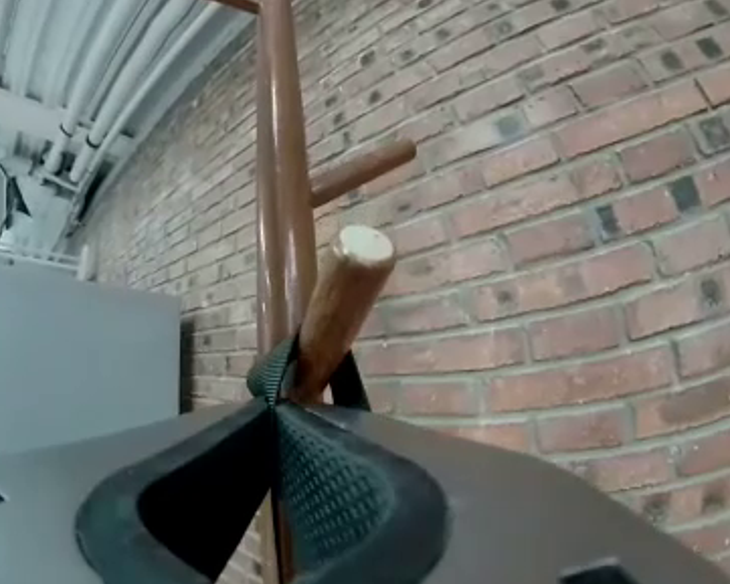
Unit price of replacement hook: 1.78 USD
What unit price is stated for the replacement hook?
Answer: 1.78 USD
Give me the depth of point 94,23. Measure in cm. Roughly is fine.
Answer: 72
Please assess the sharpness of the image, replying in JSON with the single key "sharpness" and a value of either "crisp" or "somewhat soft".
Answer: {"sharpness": "somewhat soft"}
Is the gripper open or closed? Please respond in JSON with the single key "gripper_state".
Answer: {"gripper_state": "closed"}
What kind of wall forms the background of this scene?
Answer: The background is a red brick wall with pale mortar.
